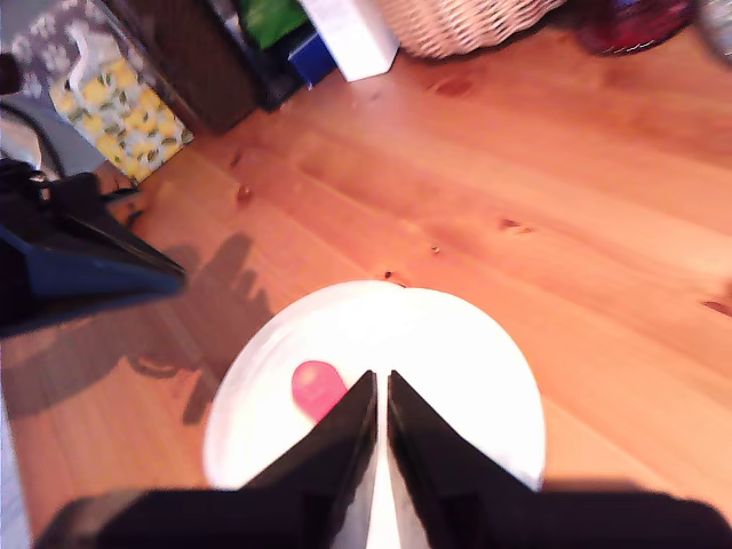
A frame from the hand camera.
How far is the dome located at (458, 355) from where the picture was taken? 32.1 cm.
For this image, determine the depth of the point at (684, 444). 25.0 cm.
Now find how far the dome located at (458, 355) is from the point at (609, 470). 10.1 cm.
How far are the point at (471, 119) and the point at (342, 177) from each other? 13.0 cm.
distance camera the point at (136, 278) 23.9 cm.
